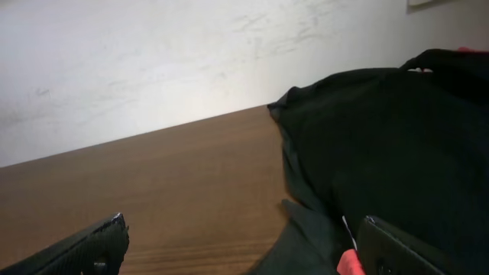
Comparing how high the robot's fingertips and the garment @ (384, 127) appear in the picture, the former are lower.
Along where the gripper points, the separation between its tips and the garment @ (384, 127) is 286 mm.
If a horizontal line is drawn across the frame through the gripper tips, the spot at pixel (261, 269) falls below it.
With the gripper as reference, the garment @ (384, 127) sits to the right.
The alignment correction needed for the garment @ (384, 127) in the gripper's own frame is 220 mm to the right and 75 mm down.
